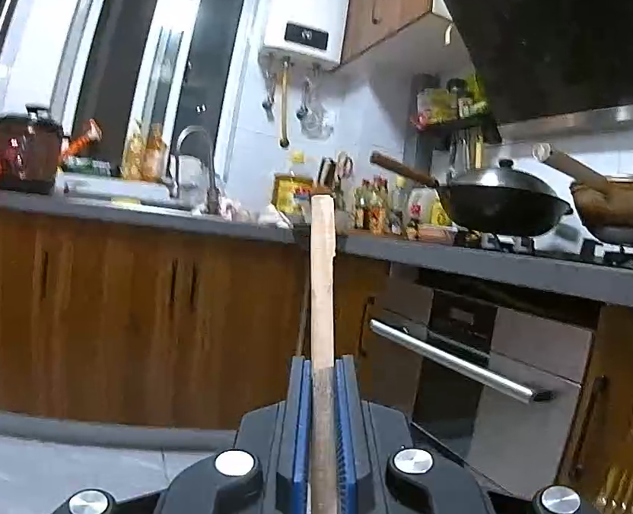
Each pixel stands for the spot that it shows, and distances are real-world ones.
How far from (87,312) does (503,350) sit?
1156 mm

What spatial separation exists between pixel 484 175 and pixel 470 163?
1.868 feet

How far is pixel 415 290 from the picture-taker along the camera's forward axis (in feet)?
3.202

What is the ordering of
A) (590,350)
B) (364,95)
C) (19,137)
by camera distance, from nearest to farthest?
(590,350)
(19,137)
(364,95)

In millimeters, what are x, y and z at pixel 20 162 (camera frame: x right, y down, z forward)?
(-949, -305, 1271)

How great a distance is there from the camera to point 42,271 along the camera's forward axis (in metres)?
1.234

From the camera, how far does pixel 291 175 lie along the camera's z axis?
198.2 centimetres

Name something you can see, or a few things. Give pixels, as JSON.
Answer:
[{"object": "chopstick", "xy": [322, 293]}]

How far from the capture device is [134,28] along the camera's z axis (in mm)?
1893

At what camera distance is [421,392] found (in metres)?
0.904

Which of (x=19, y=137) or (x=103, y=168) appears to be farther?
(x=103, y=168)

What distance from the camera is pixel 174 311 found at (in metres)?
1.396

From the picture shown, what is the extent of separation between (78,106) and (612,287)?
2.083 metres

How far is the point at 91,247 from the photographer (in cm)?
128.5

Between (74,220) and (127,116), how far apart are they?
85.3cm

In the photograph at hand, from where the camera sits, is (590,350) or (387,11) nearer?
(590,350)

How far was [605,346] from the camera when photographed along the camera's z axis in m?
0.527

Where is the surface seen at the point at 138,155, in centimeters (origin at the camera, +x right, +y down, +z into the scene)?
(-75.8, -43.4, 187.4)
